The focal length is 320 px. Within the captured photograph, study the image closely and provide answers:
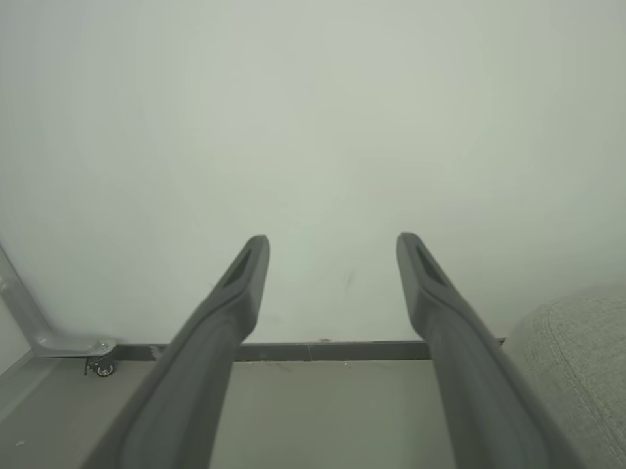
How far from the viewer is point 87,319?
75.2 cm

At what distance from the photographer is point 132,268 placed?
66.5 cm

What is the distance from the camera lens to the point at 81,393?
697 millimetres

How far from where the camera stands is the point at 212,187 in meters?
0.565

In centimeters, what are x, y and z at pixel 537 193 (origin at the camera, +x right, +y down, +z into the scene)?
(33.6, -6.1, 48.2)

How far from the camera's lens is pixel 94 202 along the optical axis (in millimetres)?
616

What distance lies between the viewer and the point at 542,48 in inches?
16.13

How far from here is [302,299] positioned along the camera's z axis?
0.633 metres

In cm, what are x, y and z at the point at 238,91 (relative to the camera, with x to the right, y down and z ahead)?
(-10.9, -20.9, 49.5)

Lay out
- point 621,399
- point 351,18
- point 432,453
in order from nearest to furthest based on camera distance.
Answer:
1. point 621,399
2. point 351,18
3. point 432,453

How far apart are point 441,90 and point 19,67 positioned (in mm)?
664

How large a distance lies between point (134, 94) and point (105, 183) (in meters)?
0.174

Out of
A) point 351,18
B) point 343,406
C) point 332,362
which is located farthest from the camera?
point 332,362

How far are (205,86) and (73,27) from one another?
21.8 cm

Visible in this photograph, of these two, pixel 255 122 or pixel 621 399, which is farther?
pixel 255 122

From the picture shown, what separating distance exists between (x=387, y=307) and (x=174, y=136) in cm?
47.8

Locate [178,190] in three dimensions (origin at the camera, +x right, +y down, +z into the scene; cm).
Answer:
(-23.3, -7.6, 57.7)

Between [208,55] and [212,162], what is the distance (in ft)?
0.501

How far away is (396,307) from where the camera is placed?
606 mm

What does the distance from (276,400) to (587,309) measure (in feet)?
1.768

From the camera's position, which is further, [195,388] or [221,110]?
[221,110]

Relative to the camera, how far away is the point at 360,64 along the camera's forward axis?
0.453 metres

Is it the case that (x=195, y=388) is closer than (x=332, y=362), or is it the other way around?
(x=195, y=388)
